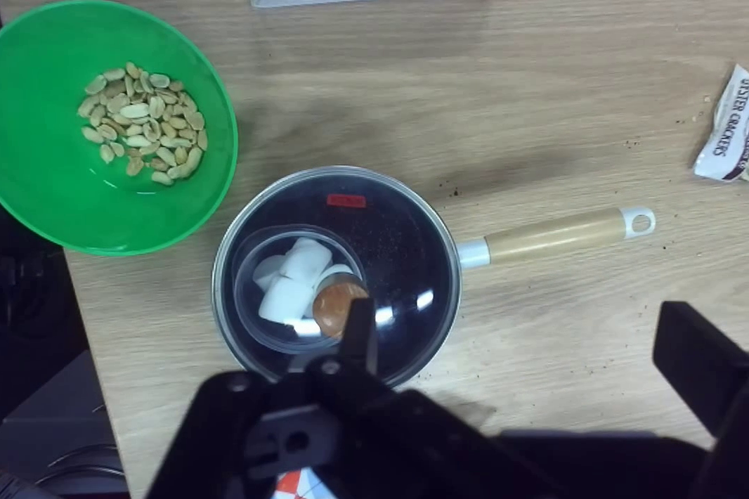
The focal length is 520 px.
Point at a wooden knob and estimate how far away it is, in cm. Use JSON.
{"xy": [336, 308], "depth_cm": 28.9}
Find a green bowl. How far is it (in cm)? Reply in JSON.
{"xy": [38, 161], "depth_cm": 34.3}
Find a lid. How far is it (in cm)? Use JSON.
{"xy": [378, 256], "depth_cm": 35.2}
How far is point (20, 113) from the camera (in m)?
0.33
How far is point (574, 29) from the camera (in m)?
0.43
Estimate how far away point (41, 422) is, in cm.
77.6
